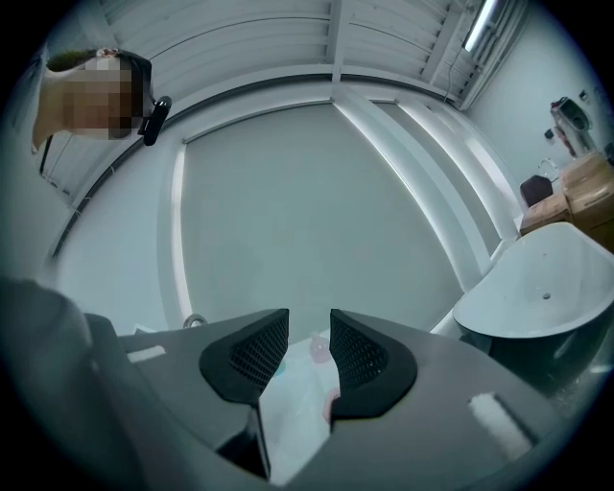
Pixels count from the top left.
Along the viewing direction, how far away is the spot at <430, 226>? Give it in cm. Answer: 81.2 cm.
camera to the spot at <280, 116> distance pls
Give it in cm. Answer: 108.3 cm.
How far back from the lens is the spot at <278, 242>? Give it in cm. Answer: 72.7 cm.
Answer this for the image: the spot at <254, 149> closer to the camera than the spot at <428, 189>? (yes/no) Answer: No.
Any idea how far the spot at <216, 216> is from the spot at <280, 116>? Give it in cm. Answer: 109.8 cm.
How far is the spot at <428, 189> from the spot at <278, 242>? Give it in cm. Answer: 100.8 cm.
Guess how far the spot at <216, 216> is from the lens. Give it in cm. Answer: 75.6 cm.
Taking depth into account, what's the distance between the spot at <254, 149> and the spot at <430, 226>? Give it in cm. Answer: 136.0 cm.
